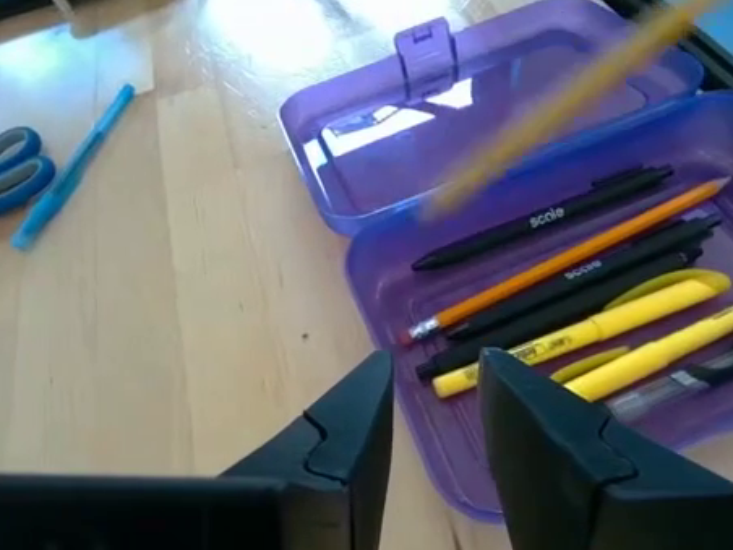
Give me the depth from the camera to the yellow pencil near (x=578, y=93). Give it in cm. 33.0 cm
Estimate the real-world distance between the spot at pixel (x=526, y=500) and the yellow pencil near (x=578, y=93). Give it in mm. 312 mm
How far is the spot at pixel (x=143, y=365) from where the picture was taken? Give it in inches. 10.8 in
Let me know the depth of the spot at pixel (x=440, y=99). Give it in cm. 34.9 cm
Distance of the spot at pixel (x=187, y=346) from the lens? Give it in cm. 27.7 cm
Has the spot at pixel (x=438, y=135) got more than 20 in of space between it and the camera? No
